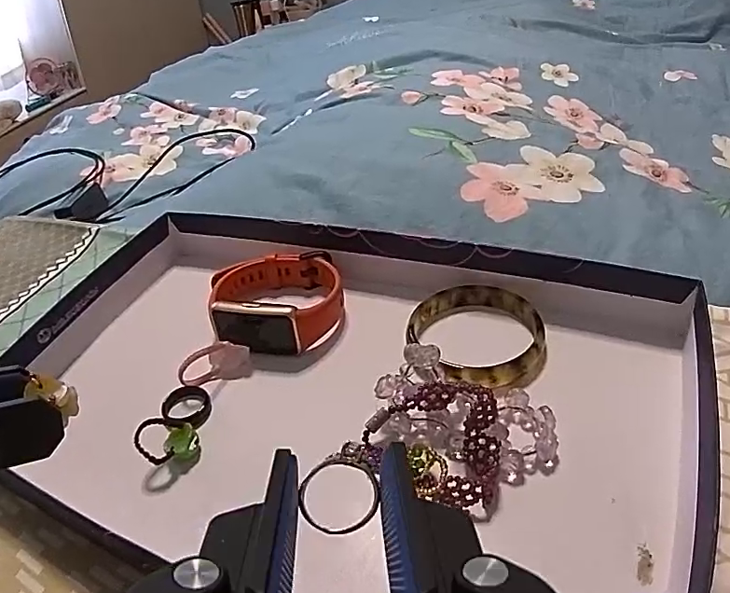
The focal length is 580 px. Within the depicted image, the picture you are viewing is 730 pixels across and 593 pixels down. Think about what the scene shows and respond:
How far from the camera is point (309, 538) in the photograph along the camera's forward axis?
0.607 ft

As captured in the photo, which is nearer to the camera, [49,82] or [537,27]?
[537,27]

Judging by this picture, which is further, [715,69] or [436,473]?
[715,69]

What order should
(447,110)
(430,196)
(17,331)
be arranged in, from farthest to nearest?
(447,110)
(430,196)
(17,331)

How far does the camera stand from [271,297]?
0.300m

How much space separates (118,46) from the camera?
228.6cm

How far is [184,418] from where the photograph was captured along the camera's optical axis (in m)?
0.232

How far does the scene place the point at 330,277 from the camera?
28.6 cm

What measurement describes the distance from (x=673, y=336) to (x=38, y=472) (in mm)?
294

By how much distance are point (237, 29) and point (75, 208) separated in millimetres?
2065

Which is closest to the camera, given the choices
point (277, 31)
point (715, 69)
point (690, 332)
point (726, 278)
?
point (690, 332)

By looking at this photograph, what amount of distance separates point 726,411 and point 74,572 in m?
0.270

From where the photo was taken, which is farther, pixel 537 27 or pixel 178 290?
pixel 537 27

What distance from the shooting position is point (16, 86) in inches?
85.89

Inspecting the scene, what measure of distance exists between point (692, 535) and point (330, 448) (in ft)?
0.452

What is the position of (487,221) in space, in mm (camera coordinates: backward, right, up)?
(-461, 100, 62)

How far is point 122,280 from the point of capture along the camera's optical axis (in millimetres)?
307

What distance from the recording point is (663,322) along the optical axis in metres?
0.237

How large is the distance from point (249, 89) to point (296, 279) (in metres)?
0.878

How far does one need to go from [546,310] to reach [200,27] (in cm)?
296.9

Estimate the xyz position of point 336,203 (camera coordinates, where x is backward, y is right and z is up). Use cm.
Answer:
(-51.1, -2.6, 8.3)

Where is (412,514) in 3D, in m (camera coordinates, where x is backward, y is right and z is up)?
(-0.095, 0.009, -0.038)

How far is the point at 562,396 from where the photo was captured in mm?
223
